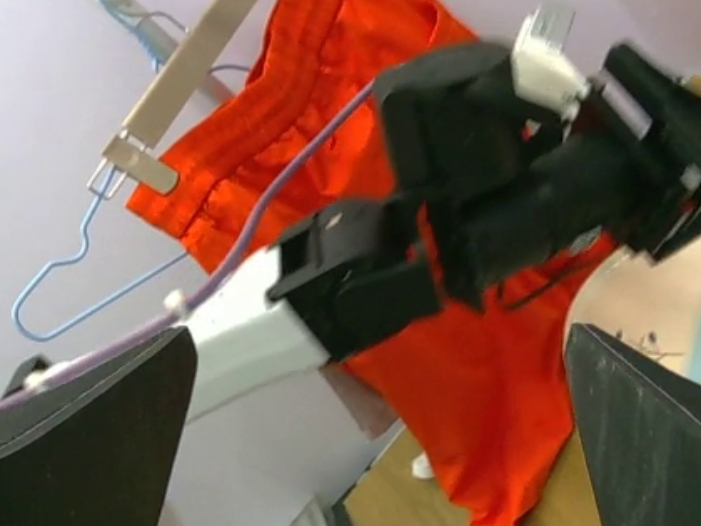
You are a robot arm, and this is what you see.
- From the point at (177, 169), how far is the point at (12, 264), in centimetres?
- 28.4 cm
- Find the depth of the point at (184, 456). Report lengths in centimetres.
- 81.2 cm
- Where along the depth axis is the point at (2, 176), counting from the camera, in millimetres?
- 667 mm
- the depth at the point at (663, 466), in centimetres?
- 9.1 cm
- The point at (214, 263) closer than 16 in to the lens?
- No
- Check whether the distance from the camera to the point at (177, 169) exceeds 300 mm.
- Yes
